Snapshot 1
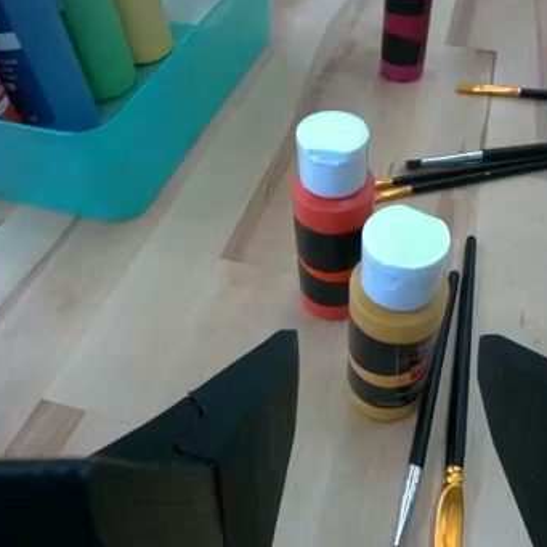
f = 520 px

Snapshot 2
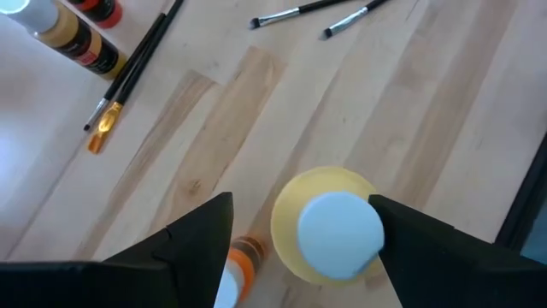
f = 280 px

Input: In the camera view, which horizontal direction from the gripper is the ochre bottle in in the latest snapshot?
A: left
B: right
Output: A
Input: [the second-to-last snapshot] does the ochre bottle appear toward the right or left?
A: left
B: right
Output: B
